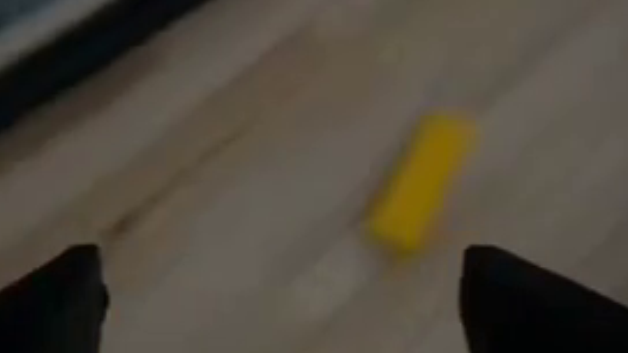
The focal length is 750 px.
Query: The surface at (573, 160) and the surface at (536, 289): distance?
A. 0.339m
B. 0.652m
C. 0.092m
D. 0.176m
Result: A
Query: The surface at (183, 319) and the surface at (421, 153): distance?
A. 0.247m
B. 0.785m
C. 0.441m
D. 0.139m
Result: D
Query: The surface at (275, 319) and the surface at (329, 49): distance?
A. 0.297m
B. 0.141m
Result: B
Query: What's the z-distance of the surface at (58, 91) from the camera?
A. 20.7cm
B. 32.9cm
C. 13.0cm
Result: B
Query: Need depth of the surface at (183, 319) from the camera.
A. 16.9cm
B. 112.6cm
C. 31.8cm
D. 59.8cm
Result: C
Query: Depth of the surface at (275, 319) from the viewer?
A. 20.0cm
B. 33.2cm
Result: B
